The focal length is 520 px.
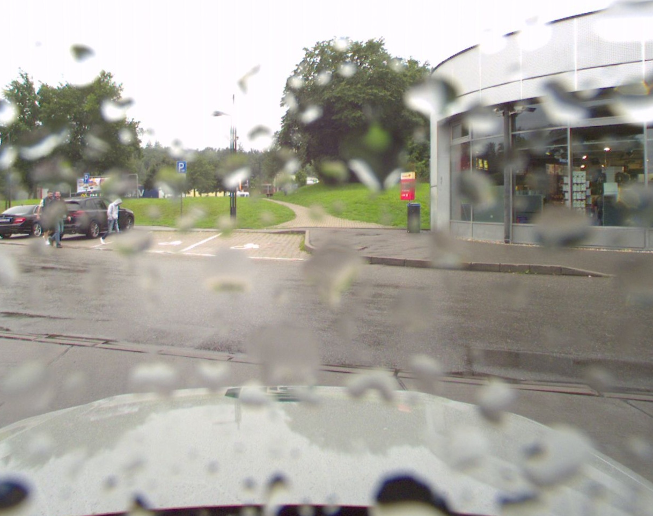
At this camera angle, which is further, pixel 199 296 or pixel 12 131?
pixel 12 131

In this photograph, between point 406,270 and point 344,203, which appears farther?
point 344,203

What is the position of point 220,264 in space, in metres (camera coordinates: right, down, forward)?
(-2.37, 0.14, 11.44)

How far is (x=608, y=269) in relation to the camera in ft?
33.8

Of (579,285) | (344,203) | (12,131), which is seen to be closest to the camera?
(579,285)

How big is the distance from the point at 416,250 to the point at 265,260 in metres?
3.51

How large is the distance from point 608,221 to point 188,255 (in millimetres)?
10325

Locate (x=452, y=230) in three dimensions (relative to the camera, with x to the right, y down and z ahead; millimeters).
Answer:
(3907, -915, 17199)

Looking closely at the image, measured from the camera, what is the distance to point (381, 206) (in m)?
28.7

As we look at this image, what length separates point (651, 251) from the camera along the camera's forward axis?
12.4 m

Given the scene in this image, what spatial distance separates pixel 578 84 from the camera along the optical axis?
12602 mm

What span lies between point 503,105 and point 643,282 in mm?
6820

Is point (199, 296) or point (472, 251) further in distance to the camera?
point (472, 251)

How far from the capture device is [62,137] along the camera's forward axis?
156ft

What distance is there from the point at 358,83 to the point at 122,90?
27075 mm

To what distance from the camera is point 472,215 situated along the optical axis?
15.8 meters

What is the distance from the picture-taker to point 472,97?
580 inches

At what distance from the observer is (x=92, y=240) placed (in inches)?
738

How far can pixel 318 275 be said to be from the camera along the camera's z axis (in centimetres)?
966

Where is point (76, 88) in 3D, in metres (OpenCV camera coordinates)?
(-25.41, -16.79, 48.48)

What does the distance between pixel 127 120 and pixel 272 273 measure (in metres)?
49.9

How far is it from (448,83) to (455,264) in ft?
25.0

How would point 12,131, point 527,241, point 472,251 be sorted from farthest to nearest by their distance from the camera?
point 12,131, point 527,241, point 472,251
